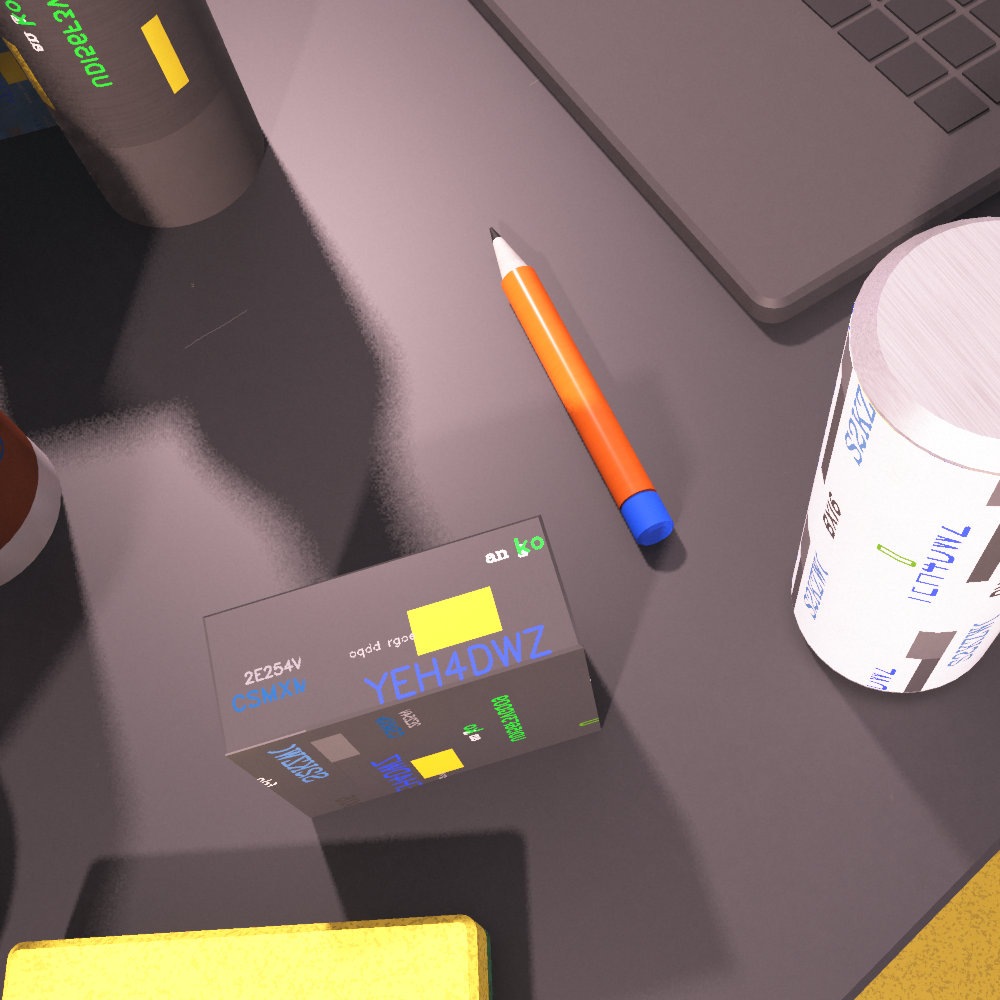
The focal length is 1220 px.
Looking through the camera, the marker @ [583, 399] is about 0.356 m away.
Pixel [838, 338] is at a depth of 0.367 m.
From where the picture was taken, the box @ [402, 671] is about 0.266 m away.
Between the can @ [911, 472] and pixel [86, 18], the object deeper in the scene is pixel [86, 18].
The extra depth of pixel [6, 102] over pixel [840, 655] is 0.125 m.
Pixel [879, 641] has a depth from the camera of 0.286 m.
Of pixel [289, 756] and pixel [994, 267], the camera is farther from pixel [289, 756].
